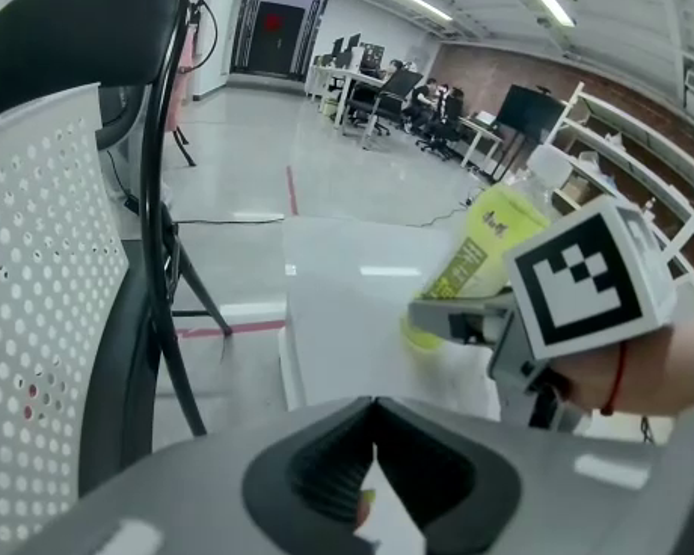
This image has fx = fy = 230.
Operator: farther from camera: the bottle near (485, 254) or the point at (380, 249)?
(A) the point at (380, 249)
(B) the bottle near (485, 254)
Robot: A
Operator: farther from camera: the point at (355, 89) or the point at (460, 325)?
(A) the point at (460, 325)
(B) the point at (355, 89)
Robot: B
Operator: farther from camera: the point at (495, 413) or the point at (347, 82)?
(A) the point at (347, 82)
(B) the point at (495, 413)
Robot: A
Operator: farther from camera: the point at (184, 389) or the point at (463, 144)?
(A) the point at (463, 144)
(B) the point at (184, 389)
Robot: A
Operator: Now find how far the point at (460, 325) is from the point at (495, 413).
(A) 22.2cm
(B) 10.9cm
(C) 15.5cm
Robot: C
